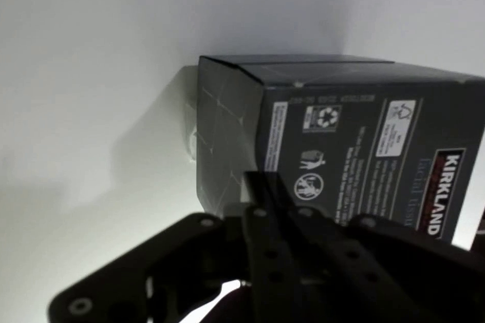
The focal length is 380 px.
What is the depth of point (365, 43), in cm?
28.0
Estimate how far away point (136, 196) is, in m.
0.349
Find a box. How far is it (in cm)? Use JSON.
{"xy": [356, 127], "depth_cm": 17.0}
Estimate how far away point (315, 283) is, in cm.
9.9
